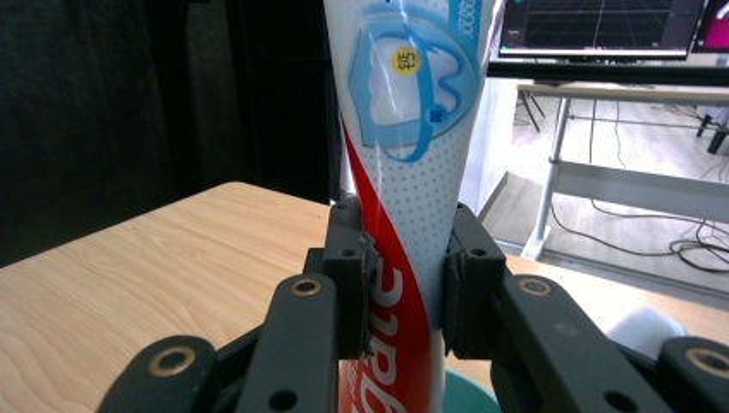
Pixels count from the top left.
Looking at pixel <308, 214> and pixel <478, 78>, the one further back is pixel <308, 214>.
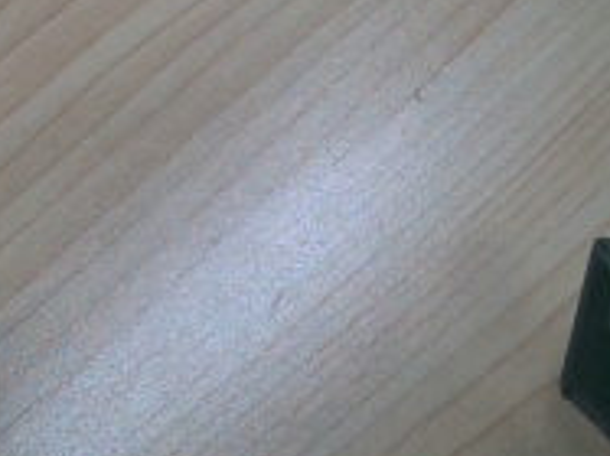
Looking at pixel <50, 275> and pixel <376, 53>, the one further back is pixel <376, 53>.
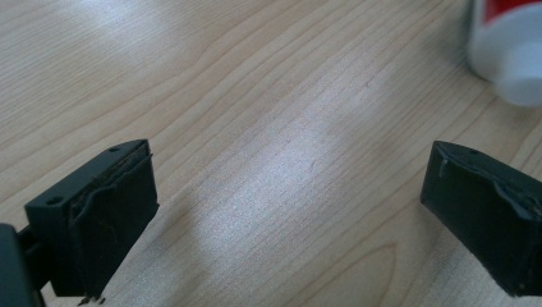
Looking at pixel <234, 238> and pixel <72, 137>, the one further back is pixel <72, 137>.
